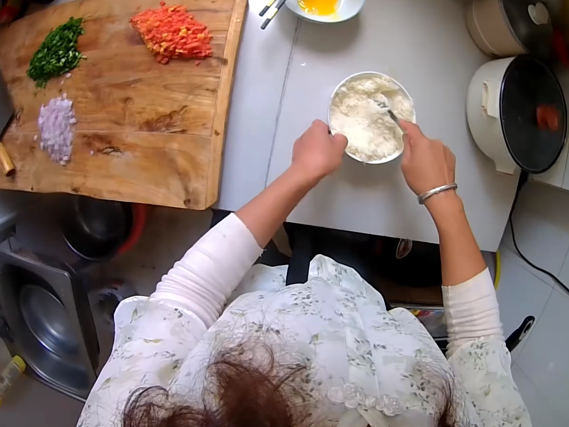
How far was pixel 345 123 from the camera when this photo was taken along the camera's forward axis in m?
0.446

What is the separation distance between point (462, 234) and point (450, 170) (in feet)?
0.292

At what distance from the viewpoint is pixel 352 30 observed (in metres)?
0.455

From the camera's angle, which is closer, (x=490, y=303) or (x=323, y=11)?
(x=490, y=303)

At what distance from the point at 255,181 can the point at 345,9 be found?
1.143ft

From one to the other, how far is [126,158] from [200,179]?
0.148 m

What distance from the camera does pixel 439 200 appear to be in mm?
341

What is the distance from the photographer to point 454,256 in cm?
32.2

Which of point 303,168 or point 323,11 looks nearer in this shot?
point 303,168

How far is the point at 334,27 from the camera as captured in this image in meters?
0.450

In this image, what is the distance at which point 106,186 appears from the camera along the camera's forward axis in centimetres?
48.0

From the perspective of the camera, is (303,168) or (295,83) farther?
(295,83)

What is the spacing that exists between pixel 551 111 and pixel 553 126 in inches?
1.09

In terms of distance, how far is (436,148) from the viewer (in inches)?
13.87

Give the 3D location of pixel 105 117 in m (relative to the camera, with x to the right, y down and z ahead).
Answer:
(-0.324, -0.173, 0.442)

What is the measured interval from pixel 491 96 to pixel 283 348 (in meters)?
0.497

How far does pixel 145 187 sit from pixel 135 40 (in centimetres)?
27.0

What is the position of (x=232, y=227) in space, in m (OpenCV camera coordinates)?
(-0.060, 0.016, 0.340)

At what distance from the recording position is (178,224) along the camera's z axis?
1.291 metres

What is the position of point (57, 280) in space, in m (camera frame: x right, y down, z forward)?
(-0.503, 0.141, 0.495)

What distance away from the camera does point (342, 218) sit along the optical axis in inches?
21.53
